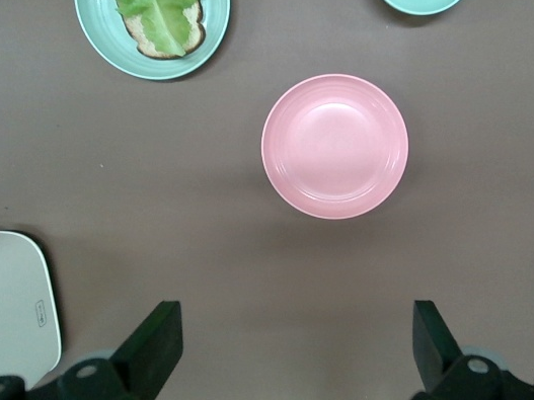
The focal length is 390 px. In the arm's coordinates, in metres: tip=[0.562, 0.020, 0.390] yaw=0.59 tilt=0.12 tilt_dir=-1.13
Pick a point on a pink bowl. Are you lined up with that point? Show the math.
Pink bowl: pixel (334, 137)
Where the gripper would land: (320, 148)
Gap right in the image: about 0.020 m
Gap up in the image: about 0.015 m
Image right, in the arm's axes = (cos(yaw), sin(yaw)) = (cos(0.59), sin(0.59)) = (0.831, 0.556)
Image up, in the arm's axes = (-sin(yaw), cos(yaw)) = (-0.556, 0.831)
Move = gap right * image right + gap up * image up = 0.020 * (0.831, 0.556) + 0.015 * (-0.556, 0.831) = (0.008, 0.024) m
Target = tip + move = (0.562, 0.020) + (0.008, 0.024) = (0.570, 0.044) m
Distance to move = sqrt(0.008^2 + 0.024^2) = 0.025 m
Lined up (within 0.02 m)? 0.025 >= 0.02, so no
